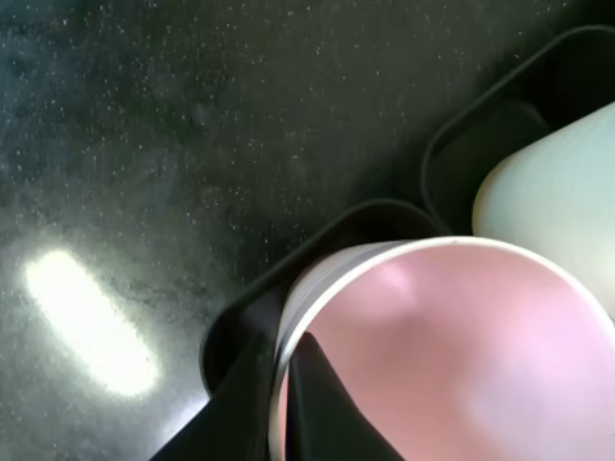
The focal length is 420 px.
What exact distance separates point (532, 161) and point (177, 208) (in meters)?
0.128

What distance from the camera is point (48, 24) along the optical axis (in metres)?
0.158

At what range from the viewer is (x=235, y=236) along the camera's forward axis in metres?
0.166

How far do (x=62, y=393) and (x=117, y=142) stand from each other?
10.1 cm

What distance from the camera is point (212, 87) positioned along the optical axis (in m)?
0.168

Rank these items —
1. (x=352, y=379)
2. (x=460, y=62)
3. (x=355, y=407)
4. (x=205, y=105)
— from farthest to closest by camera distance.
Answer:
(x=460, y=62), (x=205, y=105), (x=352, y=379), (x=355, y=407)

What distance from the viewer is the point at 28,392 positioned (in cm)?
14.8

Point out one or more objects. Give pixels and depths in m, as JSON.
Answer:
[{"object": "white cup", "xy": [590, 192], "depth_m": 0.114}, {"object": "pink cup", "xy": [461, 352], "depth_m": 0.129}]

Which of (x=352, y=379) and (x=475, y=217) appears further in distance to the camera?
(x=475, y=217)

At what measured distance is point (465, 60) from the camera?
0.188 metres

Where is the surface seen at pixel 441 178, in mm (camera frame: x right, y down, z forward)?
(56, -22, 183)

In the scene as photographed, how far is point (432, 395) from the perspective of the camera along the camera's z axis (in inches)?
5.20

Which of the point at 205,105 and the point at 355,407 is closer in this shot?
the point at 355,407

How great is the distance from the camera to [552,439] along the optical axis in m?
0.102

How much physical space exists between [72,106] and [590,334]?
0.182 m

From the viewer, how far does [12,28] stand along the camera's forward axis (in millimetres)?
155

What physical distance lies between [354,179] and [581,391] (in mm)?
104

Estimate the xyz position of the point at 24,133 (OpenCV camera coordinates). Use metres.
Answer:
(-0.113, -0.039, 0.154)
